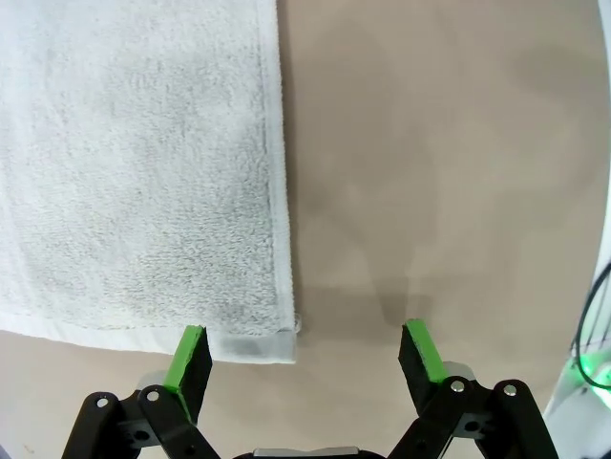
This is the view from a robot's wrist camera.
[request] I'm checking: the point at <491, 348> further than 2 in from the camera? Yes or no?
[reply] Yes.
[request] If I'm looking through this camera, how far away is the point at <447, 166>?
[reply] 5.0 in.
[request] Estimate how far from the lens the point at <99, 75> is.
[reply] 4.9 in.
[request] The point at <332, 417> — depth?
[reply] 6.9 in.
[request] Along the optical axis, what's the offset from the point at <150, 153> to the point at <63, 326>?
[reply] 1.5 in.
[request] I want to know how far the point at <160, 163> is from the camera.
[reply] 5.4 in.
